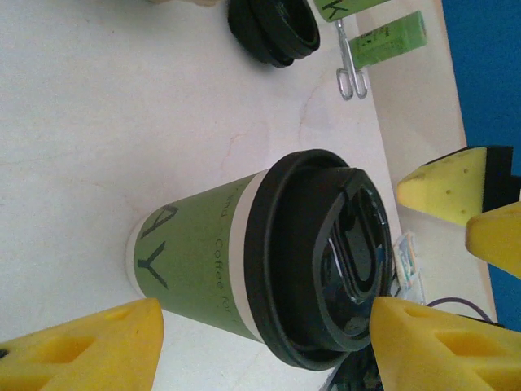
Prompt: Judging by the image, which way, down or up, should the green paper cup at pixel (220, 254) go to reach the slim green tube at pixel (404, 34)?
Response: up

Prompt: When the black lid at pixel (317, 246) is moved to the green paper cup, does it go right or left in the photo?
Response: left

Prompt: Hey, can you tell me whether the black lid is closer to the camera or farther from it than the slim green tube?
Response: closer

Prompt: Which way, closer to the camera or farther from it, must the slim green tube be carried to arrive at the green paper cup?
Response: closer

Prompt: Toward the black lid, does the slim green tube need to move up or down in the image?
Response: down

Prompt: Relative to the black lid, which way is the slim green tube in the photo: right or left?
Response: right

